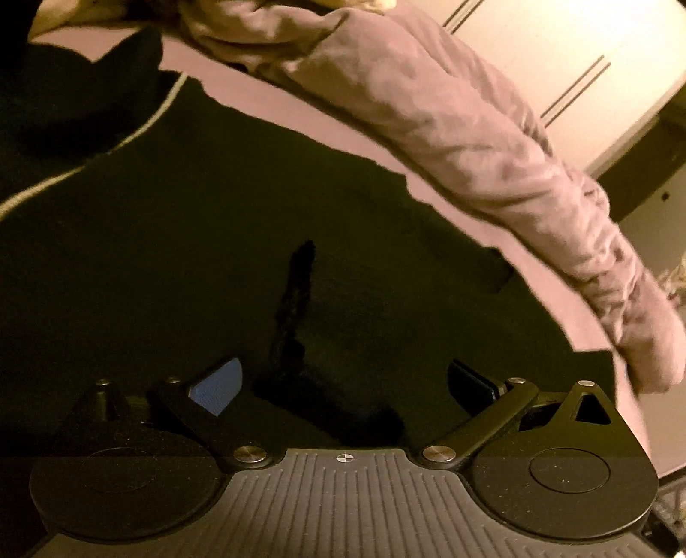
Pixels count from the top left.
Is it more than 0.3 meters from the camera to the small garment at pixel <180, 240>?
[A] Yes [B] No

[B]

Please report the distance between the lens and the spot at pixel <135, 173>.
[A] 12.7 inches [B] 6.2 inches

[B]

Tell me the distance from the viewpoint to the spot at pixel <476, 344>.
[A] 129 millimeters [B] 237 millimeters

[B]

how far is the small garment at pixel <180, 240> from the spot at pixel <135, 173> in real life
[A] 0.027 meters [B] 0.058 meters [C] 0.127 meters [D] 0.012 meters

[B]

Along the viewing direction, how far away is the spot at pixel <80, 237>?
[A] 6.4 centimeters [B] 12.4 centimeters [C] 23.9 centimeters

[B]

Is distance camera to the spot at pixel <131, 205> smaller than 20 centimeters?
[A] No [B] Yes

[B]

